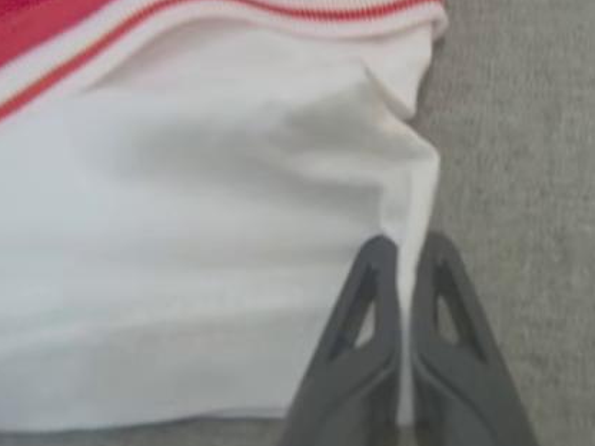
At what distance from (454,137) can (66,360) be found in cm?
7.9

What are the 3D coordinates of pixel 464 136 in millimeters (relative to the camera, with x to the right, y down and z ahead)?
(33, -17, 136)

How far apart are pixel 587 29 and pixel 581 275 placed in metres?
0.063

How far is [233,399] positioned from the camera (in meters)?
0.115

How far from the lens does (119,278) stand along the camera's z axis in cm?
12.1

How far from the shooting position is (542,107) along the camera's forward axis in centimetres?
13.7

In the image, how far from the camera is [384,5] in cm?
15.2

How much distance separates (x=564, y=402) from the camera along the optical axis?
0.105 metres

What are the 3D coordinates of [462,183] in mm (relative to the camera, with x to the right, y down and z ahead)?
(31, -8, 129)

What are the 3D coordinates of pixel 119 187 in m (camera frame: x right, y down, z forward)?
(-0.029, -0.006, 0.125)

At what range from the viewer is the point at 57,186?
0.427 feet

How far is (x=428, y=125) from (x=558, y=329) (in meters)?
0.049

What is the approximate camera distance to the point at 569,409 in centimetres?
10.5

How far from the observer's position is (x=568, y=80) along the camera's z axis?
14.0 centimetres

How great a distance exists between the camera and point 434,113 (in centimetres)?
14.0
